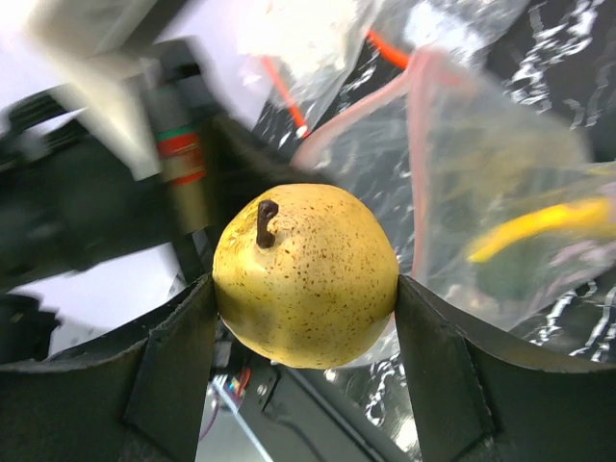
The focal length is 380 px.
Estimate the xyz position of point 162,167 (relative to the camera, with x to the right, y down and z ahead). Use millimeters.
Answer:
(-50, -22, 125)

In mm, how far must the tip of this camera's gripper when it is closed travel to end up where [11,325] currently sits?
335

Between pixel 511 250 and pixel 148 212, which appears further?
pixel 511 250

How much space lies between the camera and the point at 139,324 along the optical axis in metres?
0.092

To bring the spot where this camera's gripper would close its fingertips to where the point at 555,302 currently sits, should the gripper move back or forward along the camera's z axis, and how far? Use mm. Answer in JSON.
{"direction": "forward", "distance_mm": 221}

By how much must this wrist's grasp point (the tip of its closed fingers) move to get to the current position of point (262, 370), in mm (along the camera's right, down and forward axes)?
(-79, 201, 464)

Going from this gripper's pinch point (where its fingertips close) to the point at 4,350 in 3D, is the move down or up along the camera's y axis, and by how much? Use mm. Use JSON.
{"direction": "down", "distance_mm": 83}

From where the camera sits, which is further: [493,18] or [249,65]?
[249,65]

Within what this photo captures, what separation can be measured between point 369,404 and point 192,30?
69.0cm

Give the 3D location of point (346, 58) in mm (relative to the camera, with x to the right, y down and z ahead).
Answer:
(59, -295, 625)

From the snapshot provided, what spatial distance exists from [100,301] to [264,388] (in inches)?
16.64

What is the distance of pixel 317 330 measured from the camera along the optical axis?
12.1 centimetres

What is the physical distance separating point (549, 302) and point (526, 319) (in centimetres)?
2.8

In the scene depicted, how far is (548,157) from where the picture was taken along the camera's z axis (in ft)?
1.331

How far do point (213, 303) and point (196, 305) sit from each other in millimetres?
17

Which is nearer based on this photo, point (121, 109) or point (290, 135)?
point (121, 109)

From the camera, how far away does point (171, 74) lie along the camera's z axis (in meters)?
0.134

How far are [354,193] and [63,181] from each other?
468 millimetres

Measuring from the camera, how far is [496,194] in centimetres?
42.6

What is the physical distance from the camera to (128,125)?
0.110 meters

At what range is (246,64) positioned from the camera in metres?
0.774

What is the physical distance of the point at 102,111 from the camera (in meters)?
0.101

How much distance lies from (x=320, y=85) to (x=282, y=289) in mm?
611

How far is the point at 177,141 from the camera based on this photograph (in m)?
0.123

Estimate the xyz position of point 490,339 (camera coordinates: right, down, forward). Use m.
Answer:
(0.037, 0.022, 0.079)

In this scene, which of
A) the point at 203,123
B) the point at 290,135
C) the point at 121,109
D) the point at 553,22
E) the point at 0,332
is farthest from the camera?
the point at 290,135

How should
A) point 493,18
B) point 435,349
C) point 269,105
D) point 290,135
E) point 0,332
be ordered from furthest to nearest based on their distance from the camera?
point 269,105
point 290,135
point 493,18
point 0,332
point 435,349
